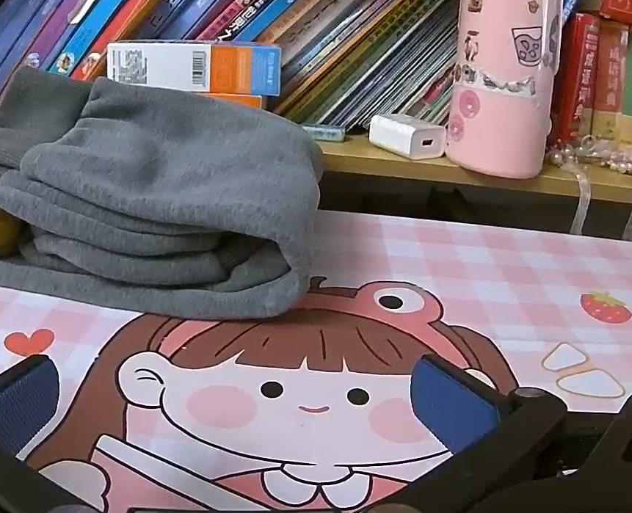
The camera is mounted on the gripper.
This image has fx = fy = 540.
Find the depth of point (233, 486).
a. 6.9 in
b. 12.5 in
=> a
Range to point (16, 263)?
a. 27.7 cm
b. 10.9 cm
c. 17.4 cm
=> a
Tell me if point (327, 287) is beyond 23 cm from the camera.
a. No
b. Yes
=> b
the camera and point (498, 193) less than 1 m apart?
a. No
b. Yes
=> b
